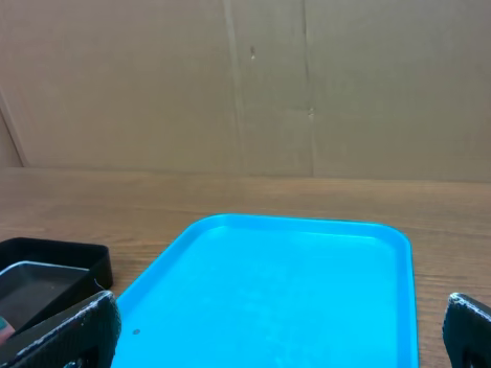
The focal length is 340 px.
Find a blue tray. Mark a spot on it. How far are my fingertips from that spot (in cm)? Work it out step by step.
Where the fingertips would meet: at (278, 311), depth ≈ 9.5 cm
Blue tray: at (274, 296), depth ≈ 36.2 cm
Ahead = object depth - fingertip depth = 36.2 - 9.5 = 26.7 cm
Right of the fingertips ≈ -0.5 cm
Down from the fingertips ≈ 8.2 cm
Straight-line distance = √(ahead² + right² + down²) = √(26.7² + (-0.5)² + 8.2²) = 27.9 cm
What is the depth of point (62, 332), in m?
0.07
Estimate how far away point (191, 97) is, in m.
0.67
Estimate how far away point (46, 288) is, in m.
0.42
